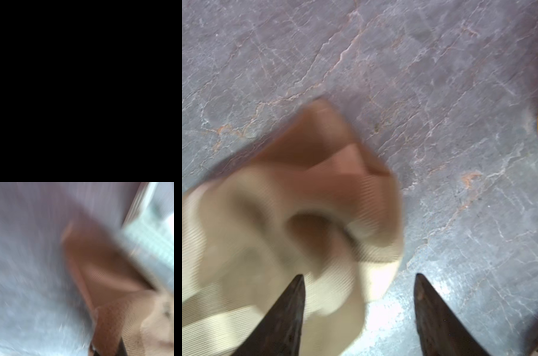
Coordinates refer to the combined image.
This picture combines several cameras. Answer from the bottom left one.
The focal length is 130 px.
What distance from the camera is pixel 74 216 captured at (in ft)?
0.792

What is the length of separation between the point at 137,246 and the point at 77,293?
154 millimetres

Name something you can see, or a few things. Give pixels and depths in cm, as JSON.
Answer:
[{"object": "brown scarf", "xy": [106, 328], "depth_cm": 9.0}]

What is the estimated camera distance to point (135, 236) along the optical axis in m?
0.268

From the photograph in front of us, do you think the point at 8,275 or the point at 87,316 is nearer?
the point at 8,275

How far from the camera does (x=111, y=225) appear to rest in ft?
0.857

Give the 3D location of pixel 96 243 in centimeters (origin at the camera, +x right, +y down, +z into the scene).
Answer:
(1.9, -4.5, 25.2)

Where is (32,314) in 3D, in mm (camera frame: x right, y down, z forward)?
(-78, 63, 224)

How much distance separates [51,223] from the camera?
0.760 feet

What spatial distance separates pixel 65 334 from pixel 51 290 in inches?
2.79

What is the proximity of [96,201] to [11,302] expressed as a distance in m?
0.209

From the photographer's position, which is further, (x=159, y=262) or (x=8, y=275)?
(x=159, y=262)

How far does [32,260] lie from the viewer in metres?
0.224

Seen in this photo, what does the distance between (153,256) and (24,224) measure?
25.8 centimetres

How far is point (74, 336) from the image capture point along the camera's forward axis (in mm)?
240

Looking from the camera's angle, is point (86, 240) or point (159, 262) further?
point (159, 262)

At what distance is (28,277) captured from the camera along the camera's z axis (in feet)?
0.731

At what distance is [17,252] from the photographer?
0.719 feet
